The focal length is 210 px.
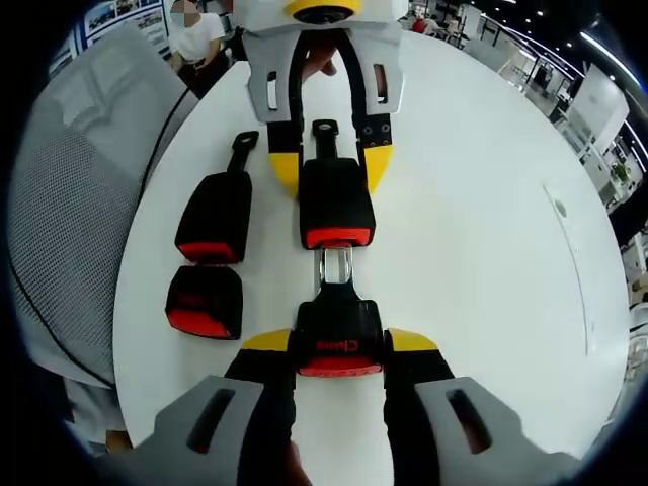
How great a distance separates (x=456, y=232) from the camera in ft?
0.572

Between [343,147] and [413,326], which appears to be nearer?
[413,326]

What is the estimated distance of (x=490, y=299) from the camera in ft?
0.481

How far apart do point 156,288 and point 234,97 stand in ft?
1.006

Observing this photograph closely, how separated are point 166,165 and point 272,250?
197 millimetres

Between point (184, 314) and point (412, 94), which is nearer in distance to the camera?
point (184, 314)

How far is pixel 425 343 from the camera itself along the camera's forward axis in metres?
0.088

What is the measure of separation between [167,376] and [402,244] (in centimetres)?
21.9

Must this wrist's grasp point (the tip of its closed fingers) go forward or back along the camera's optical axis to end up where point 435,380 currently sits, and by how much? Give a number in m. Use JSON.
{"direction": "back", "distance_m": 0.063}

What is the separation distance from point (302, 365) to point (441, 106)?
403 mm

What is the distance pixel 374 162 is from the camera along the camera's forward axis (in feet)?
0.481

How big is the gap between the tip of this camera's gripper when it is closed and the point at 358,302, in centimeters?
2.9

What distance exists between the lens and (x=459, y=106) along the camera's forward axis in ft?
0.940

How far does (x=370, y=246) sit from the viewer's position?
16.3cm

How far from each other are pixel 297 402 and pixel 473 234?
0.675ft

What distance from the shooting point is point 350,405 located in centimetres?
11.2

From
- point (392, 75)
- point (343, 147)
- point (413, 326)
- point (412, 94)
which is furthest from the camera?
point (412, 94)

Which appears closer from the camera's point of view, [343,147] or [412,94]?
[343,147]

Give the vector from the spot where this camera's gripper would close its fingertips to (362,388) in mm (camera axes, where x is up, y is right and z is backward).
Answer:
(-34, 18, 8)

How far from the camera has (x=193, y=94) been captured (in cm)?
25.5

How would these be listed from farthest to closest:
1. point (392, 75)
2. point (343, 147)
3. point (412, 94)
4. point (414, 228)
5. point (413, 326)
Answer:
point (412, 94) > point (343, 147) > point (414, 228) > point (413, 326) > point (392, 75)

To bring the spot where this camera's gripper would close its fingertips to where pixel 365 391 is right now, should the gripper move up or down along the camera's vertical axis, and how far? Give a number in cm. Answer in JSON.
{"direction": "down", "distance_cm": 3.6}

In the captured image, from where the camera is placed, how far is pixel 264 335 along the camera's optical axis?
0.320ft

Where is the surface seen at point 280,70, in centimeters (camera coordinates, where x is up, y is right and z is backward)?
(10.6, -3.0, -9.8)

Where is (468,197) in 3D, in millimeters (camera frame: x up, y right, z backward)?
(49, 149, -195)

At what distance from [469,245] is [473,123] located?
263 mm

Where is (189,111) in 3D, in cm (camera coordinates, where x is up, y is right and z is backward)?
(22.0, -23.5, -25.4)
